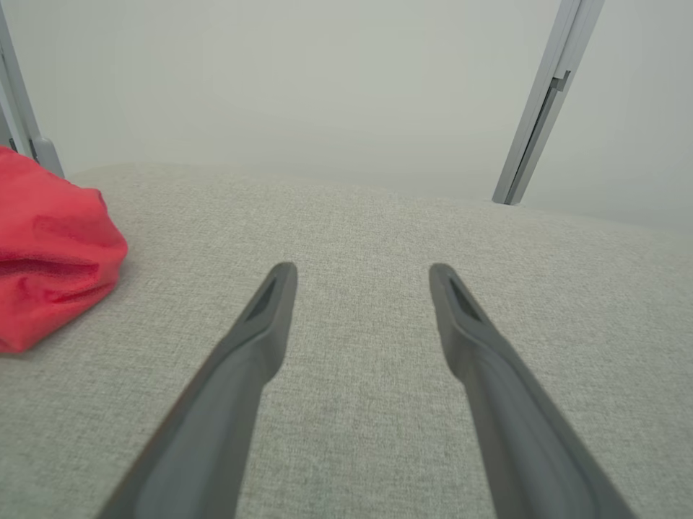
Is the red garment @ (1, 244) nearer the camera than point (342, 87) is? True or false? True.
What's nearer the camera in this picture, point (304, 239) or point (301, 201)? Point (304, 239) is closer to the camera.
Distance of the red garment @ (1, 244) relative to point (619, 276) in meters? Roughly 0.426 m in a straight line.
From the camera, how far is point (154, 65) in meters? 0.646 m, roughly.
